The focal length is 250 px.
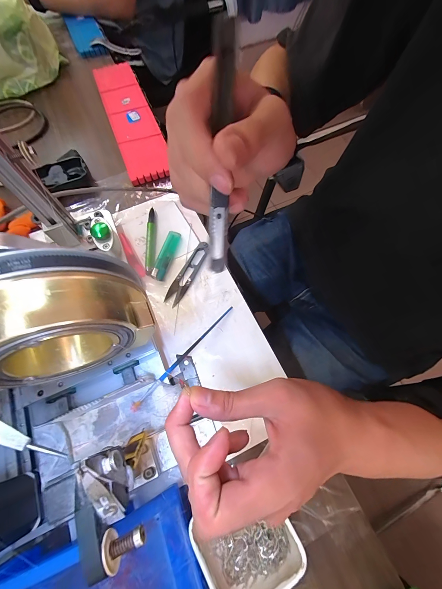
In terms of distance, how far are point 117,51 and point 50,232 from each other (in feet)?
1.78

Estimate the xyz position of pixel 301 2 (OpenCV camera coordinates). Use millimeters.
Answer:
(403, -1462, 1248)

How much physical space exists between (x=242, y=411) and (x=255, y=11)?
1.78m

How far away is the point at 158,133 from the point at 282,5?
142.6 cm

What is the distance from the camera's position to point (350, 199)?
1.070 ft

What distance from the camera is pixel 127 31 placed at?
2.311ft

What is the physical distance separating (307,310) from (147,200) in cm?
33.5

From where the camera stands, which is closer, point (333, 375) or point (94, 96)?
point (333, 375)

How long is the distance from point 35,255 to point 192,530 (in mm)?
253

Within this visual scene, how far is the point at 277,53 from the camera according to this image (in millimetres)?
321

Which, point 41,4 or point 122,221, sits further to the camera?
point 41,4

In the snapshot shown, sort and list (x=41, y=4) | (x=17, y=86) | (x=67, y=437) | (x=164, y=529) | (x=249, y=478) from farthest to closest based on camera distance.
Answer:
(x=41, y=4), (x=17, y=86), (x=67, y=437), (x=164, y=529), (x=249, y=478)

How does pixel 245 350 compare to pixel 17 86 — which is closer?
pixel 245 350

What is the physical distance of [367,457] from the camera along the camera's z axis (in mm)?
161

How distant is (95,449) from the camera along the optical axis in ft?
0.81

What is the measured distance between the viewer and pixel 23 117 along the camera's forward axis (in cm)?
49.5

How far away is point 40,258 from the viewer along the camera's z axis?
134 mm

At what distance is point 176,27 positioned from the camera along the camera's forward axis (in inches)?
29.62

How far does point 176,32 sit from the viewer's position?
2.554ft

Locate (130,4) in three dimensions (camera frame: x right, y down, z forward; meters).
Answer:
(-0.229, -0.734, 0.629)

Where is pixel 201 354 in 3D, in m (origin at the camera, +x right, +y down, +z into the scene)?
(-0.024, 0.074, 0.308)

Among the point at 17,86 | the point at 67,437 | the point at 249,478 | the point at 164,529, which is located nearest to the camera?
the point at 249,478

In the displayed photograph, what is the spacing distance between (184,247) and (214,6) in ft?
2.65
